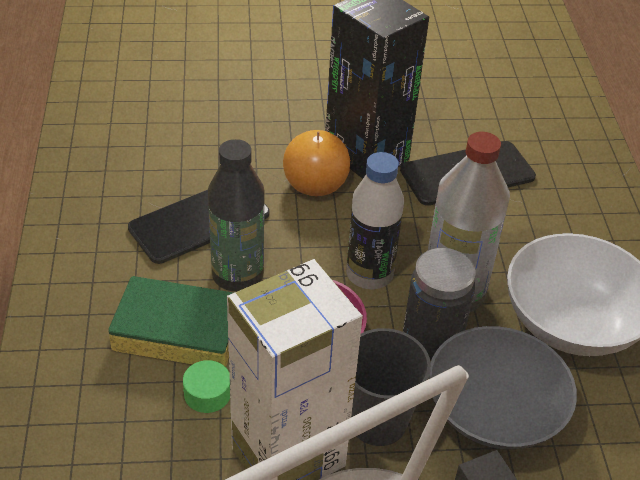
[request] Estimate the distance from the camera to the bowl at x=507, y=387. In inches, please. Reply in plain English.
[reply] The scene depth at the bowl at x=507, y=387 is 37.6 in.
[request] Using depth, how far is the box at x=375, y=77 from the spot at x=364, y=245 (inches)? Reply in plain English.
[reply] The Euclidean distance from the box at x=375, y=77 to the spot at x=364, y=245 measures 7.3 in.
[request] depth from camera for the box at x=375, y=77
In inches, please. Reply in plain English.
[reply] The camera sees the box at x=375, y=77 at a depth of 41.6 in.
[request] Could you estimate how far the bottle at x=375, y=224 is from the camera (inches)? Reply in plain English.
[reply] The picture puts the bottle at x=375, y=224 at a depth of 38.4 in.
